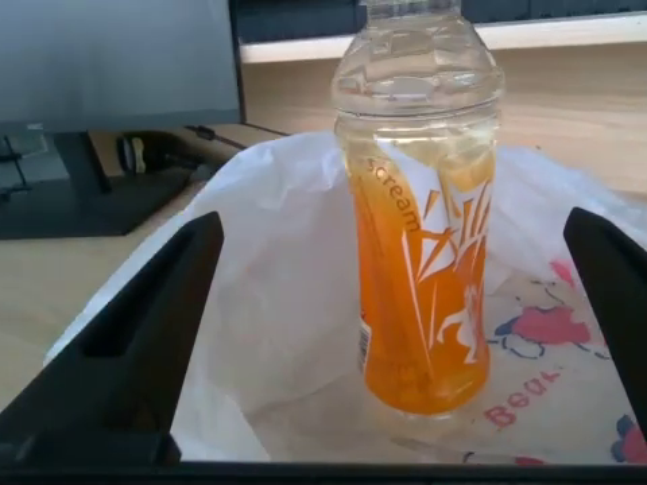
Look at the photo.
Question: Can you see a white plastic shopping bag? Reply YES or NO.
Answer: YES

